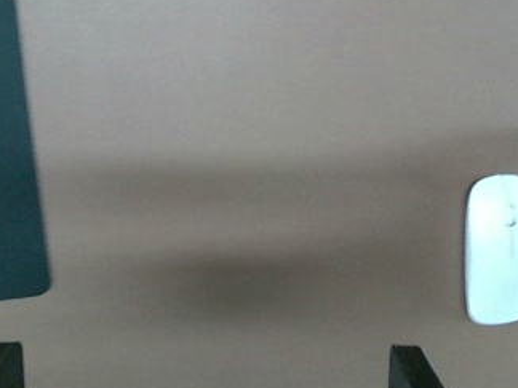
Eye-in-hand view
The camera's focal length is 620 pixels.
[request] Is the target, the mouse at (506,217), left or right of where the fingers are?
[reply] Right!
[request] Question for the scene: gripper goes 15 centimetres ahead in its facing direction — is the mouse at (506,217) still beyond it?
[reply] yes
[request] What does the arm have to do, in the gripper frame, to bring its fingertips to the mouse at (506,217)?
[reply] 19.5 centimetres right, 2.8 centimetres down, 27.6 centimetres forward
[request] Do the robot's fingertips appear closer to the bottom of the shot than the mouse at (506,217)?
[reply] Yes
